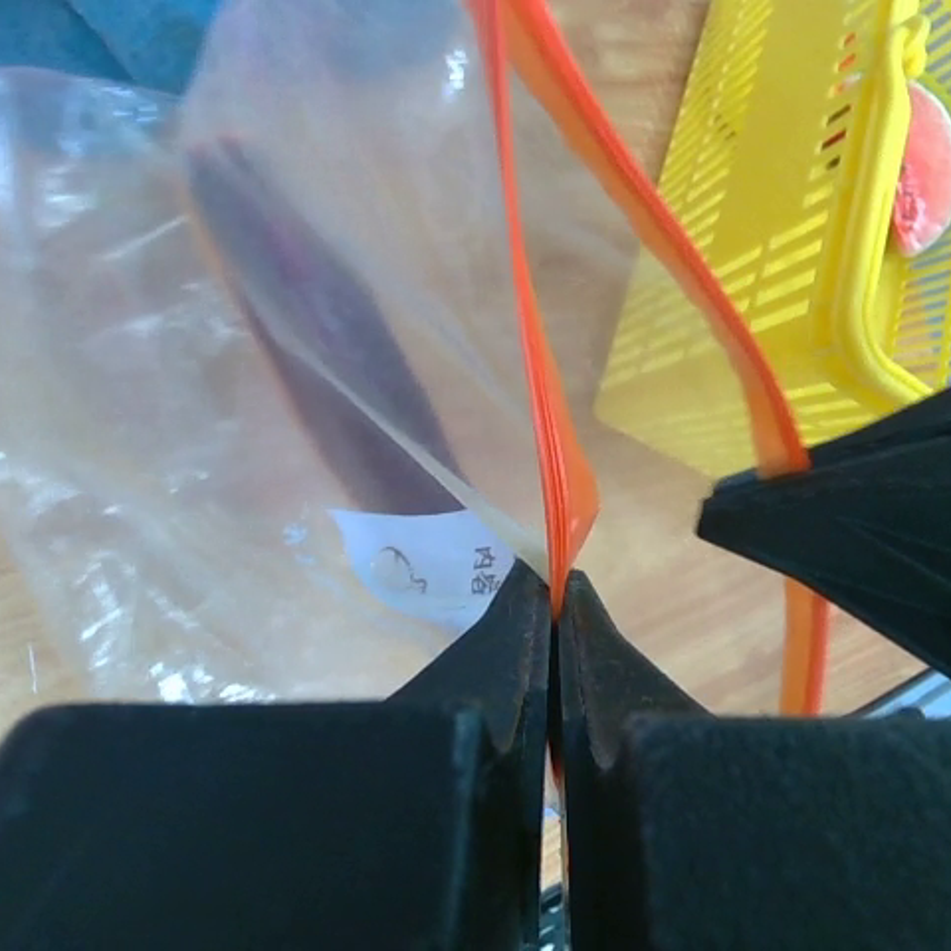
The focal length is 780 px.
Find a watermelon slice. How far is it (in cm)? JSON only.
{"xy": [930, 187], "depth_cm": 63.0}
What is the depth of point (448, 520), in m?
0.345
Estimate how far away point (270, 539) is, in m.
0.356
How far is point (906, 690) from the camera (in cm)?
63.9
